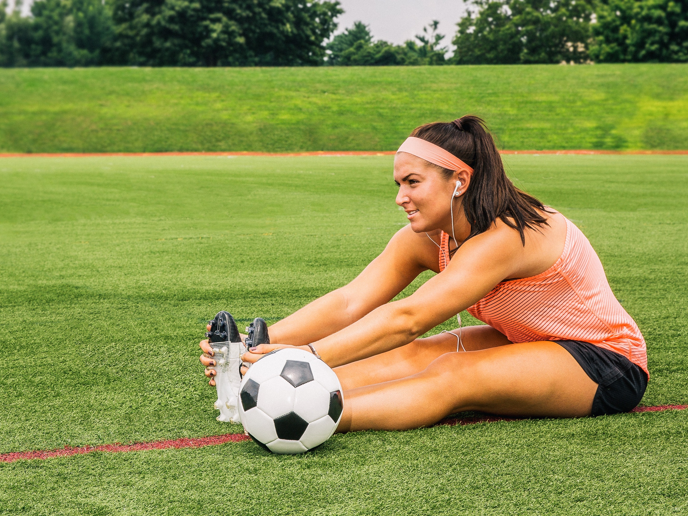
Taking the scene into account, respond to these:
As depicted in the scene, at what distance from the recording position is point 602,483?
2170 mm

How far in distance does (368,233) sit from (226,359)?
519 cm

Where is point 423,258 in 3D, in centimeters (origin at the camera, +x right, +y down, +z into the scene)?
(35, 0, 299)

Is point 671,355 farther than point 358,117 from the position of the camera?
No

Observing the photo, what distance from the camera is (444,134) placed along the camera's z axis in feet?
8.23

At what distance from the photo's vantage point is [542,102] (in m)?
30.3

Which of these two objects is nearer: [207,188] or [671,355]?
[671,355]

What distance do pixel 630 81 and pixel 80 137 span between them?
2495 centimetres

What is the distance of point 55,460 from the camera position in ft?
7.73

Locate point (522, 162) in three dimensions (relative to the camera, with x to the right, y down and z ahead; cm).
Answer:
(486, -259, 1854)

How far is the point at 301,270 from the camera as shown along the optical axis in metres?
5.84

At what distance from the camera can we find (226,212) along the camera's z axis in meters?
9.61

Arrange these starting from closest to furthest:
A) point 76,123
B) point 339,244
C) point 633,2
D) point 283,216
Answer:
point 339,244, point 283,216, point 76,123, point 633,2

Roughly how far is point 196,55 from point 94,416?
48.8 metres

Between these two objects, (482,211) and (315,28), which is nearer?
(482,211)

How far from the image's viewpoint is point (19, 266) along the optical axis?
6021 mm

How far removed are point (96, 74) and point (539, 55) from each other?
125ft

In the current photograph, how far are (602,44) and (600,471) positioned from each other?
174 ft

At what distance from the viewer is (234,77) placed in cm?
3336

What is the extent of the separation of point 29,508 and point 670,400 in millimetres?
2555

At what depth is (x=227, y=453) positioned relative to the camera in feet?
7.96

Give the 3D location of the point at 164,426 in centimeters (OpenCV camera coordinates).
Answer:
(-72, 67, 270)

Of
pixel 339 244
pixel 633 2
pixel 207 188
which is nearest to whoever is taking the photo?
pixel 339 244
